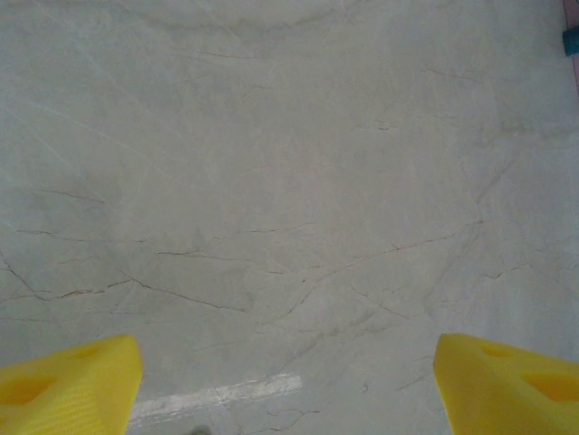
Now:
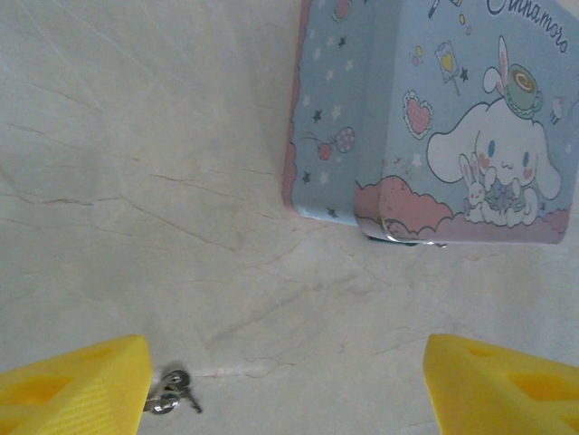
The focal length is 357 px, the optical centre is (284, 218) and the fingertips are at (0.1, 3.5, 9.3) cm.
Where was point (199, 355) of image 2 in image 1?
[222, 417]
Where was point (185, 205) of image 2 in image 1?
[193, 275]
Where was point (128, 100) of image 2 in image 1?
[127, 187]
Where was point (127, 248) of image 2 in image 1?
[141, 327]
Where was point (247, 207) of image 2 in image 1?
[254, 267]
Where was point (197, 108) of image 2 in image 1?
[193, 181]
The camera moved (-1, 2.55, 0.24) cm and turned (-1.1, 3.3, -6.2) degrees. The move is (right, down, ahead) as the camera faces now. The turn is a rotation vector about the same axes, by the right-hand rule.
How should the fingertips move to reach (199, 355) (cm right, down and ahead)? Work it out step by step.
Same point in image 1: (222, 417)
Lens distortion: small
Corrected for the turn = (222, 417) rotated by (1.1, -3.3, 6.2) degrees = (180, 402)
Parallax in y = 402 − 355 = 47 px
Pixels from centre = 402 − 218 = 184 px
Depth = (focal length × move down − pixels from centre × move ahead) / parallax = (357 × 2.55 − 184 × 0.24) / 47 = (910.35 − 44.16) / 47 = 866.19 / 47 = 18.4 cm
Right of the camera = (x − centre x) × depth / focal length = (199 − 284) × 18.4 / 357 = -4.4 cm
Down from the camera = (y − centre y) × depth / focal length = (355 − 218) × 18.4 / 357 = 7.1 cm
From the fingertips = (right, down, depth) − fingertips = (-4.4, 7.1, 18.4) − (0.1, 3.5, 9.3) = (-4.5, 3.6, 9.1) cm
Between the fingers? no
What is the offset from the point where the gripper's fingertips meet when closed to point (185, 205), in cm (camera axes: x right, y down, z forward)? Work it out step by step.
Same point in image 1: (193, 275)
Lens distortion: small
Corrected for the turn = (193, 275) rotated by (1.1, -3.3, 6.2) degrees = (166, 257)
Parallax in y = 257 − 205 = 52 px
Pixels from centre = 257 − 218 = 39 px
Depth = (focal length × move down − pixels from centre × move ahead) / parallax = (357 × 2.55 − 39 × 0.24) / 52 = (910.35 − 9.36) / 52 = 900.99 / 52 = 17.3 cm
Right of the camera = (x − centre x) × depth / focal length = (185 − 284) × 17.3 / 357 = -4.8 cm
Down from the camera = (y − centre y) × depth / focal length = (205 − 218) × 17.3 / 357 = -0.6 cm
From the fingertips = (right, down, depth) − fingertips = (-4.8, -0.6, 17.3) − (0.1, 3.5, 9.3) = (-4.9, -4.1, 8.0) cm
Between the fingers? no
